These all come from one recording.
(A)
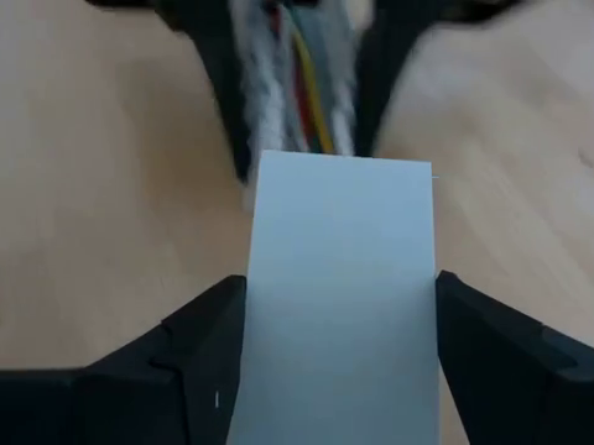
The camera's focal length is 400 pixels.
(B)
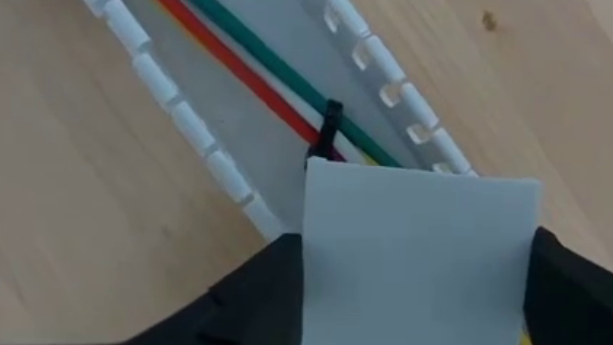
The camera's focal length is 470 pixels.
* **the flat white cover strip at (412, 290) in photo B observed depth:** 98mm
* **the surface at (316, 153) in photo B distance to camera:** 160mm
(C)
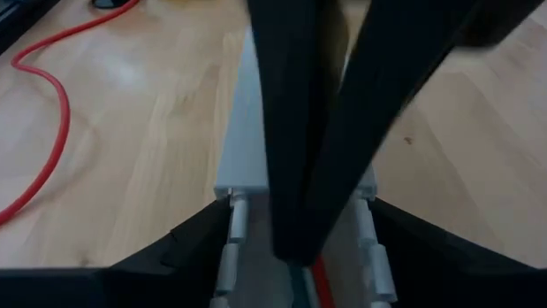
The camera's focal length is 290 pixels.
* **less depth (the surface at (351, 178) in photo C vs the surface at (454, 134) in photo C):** the surface at (351, 178) in photo C
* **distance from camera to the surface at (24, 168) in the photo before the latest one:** 162mm
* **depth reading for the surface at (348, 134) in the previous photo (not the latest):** 161mm
